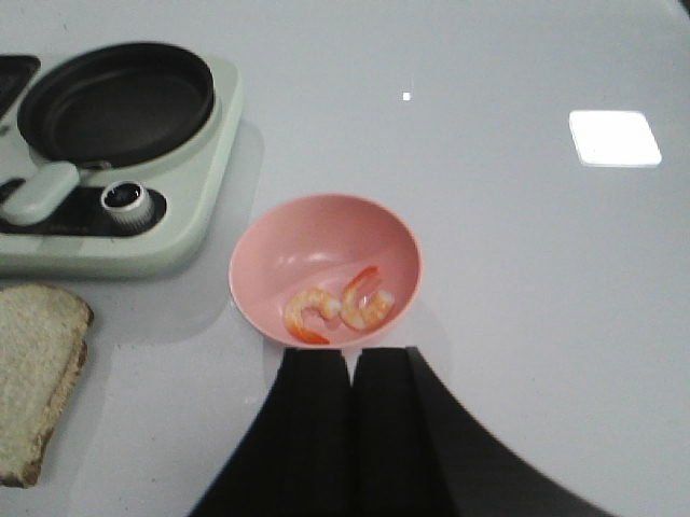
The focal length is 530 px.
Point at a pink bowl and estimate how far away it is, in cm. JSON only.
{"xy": [315, 241], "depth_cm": 42.3}
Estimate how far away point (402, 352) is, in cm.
11.2
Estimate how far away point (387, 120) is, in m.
0.549
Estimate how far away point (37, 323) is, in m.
0.377
